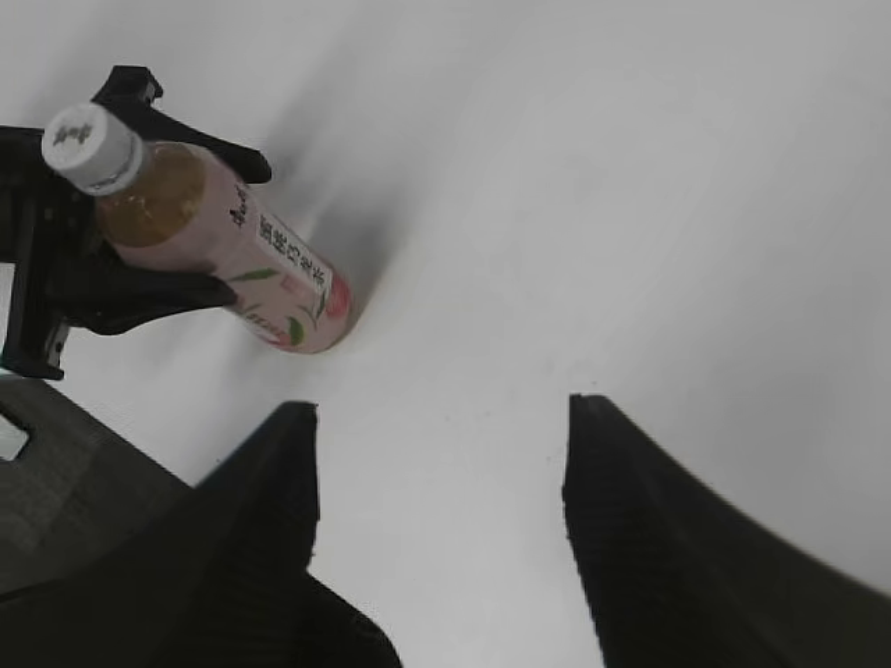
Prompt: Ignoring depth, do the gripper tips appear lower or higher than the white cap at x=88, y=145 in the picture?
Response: The gripper tips are lower in the picture.

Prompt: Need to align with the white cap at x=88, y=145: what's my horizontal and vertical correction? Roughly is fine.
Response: Depth aside, aligning with the white cap at x=88, y=145 needs a move of 5 inches left and 1 inch up.

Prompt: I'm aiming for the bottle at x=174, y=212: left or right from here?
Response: Relative to the end effector, the bottle at x=174, y=212 falls on the left.

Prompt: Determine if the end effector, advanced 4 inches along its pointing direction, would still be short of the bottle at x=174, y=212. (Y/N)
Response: Y

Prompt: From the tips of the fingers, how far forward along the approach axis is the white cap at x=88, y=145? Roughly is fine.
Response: Along where the gripper points, the separation between its tips and the white cap at x=88, y=145 is 6 inches.

